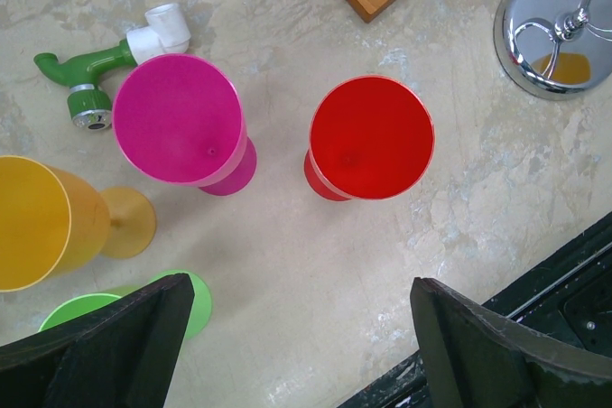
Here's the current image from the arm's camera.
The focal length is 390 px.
**How far ahead, along the approach direction, is the green cup at x=85, y=301 from the gripper fingers, in inches? Digits only.**
1.8

**Along the gripper's axis, how far is the pink cup at x=186, y=143 ahead of the jaws, in inches? Digits only.**
7.5

**In this picture, the red cup at x=372, y=130 is left of the gripper or right?**
right

**Which way to the yellow cup at x=23, y=220 from the tool tip, left or right?**
left

**Is the pink cup at x=186, y=143 to the gripper's left or to its right?**
left

**Is the red cup at x=372, y=130 still farther away than 4 inches along the line the tool tip is pointing? (Y/N)**
Y.

**Looking at the image, how far left or right of the fingertips is the green cup at x=85, y=301, in inches?**
left 5.6

**what's the forward distance to the yellow cup at x=23, y=220 from the fingertips along the approach axis
In inches, please. Digits only.**
4.6

